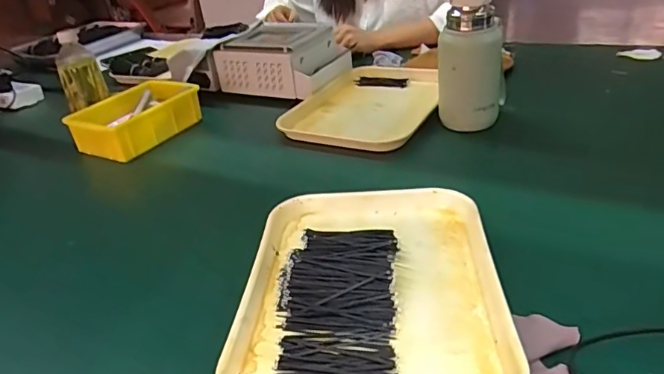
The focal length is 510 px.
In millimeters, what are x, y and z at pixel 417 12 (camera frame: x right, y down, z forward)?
(204, -417, 1222)

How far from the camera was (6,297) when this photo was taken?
0.811m

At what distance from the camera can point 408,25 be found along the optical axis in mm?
1241

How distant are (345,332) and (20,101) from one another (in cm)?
100.3

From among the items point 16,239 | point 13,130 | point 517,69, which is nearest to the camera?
point 16,239

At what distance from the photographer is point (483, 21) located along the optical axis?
69.4cm

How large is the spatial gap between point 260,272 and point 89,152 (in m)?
0.482

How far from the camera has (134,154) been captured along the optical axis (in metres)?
0.809

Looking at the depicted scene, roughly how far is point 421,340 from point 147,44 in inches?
50.47

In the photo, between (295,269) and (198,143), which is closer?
(295,269)

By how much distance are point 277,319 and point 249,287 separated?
0.042 meters

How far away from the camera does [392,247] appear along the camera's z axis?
19.97 inches

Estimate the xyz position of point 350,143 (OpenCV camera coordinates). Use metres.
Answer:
(0.028, -0.067, 0.789)

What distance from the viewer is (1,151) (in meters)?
1.046

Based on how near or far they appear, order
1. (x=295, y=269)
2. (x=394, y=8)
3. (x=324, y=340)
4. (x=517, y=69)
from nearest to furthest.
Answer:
(x=324, y=340)
(x=295, y=269)
(x=517, y=69)
(x=394, y=8)

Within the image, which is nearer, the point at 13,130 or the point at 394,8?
the point at 13,130

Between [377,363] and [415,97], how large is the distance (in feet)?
1.895

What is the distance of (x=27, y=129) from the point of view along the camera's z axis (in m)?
1.082

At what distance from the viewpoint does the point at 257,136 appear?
83.3 centimetres

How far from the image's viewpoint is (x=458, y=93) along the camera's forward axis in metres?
0.730

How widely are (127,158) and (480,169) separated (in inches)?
21.53

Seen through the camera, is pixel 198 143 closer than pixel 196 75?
Yes

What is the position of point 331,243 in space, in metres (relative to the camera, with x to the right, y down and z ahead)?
(-0.001, 0.060, 0.537)
